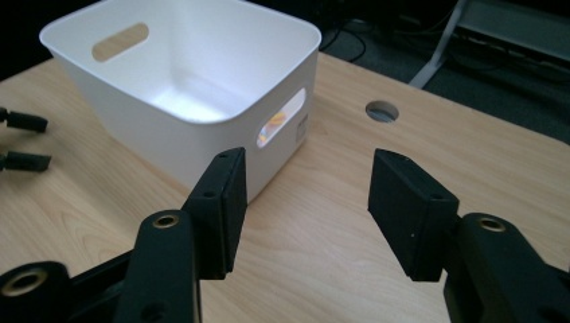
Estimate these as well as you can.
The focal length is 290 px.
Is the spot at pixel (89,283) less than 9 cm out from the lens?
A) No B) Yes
B)
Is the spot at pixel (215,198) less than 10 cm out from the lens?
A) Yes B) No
A)
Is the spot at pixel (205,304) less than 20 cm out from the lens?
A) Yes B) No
B)
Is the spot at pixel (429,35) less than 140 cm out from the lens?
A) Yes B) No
B)
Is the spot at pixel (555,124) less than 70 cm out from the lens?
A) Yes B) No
B)
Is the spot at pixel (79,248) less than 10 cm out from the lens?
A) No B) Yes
A)
